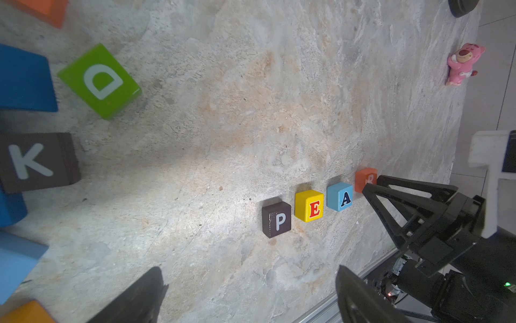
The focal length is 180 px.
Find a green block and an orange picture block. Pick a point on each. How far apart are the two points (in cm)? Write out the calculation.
Green block: pixel (95, 75), depth: about 10.5 cm
Orange picture block: pixel (366, 176), depth: about 26.0 cm
Gap across the image: about 26.5 cm
Depth gap = 26.0 - 10.5 = 15.5 cm
Total distance = sqrt(gap across the image^2 + depth gap^2) = sqrt(26.5^2 + 15.5^2) = 30.7 cm
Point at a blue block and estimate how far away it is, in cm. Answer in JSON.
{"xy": [339, 192], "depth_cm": 23.1}
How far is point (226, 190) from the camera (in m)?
0.174
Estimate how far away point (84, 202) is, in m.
0.124
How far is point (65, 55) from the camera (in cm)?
10.8
